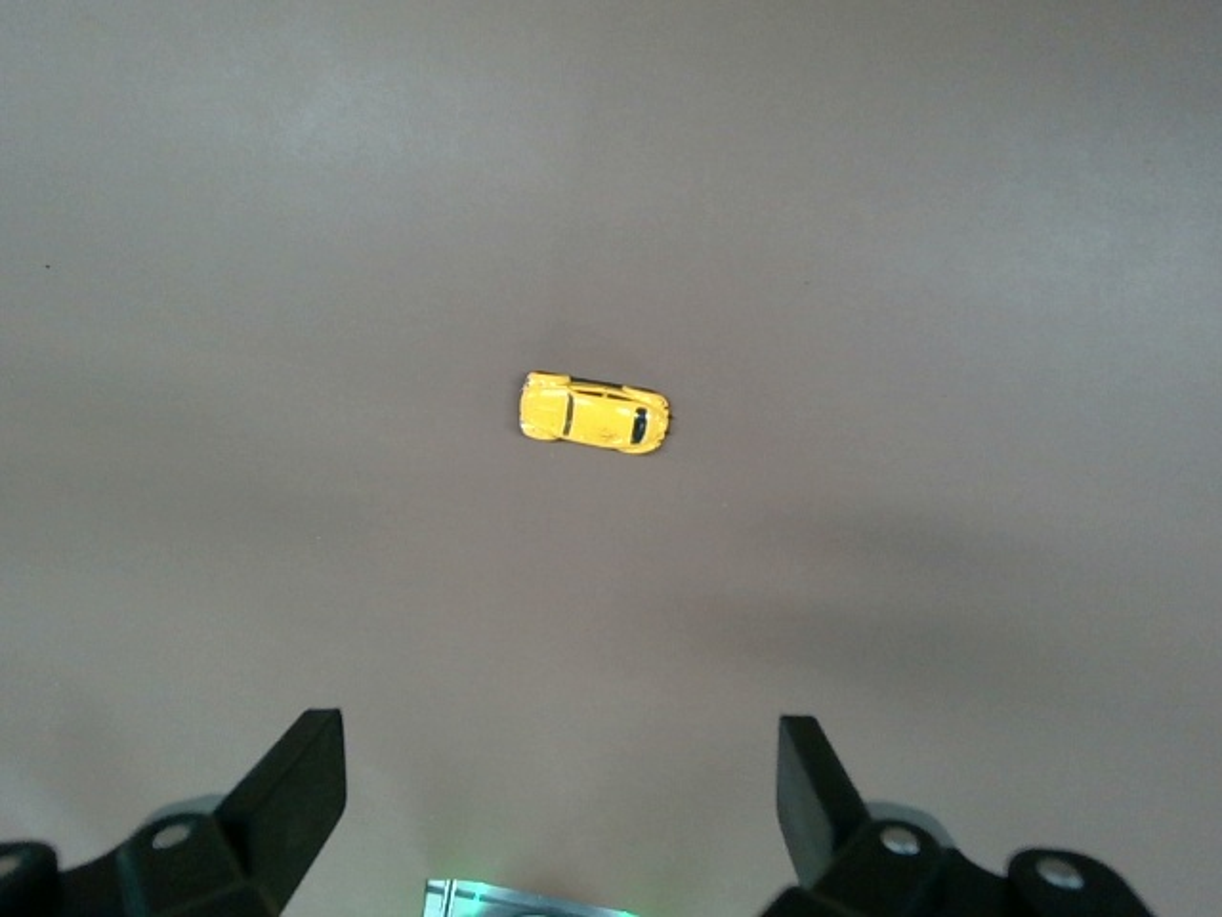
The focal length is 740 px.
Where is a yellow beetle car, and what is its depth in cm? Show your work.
Pixel: (587, 411)
Opposite edges: (520, 402), (667, 425)
Size in pixels = √((667 − 520)² + (425 − 402)²) = 149 px
Physical size ≈ 10.5 cm
Depth = focal length × physical size ÷ size in pixels = 740 × 10.5 ÷ 149 = 52.1 cm
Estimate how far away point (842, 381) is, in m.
0.528
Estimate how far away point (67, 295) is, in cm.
54.2
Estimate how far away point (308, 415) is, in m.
0.555
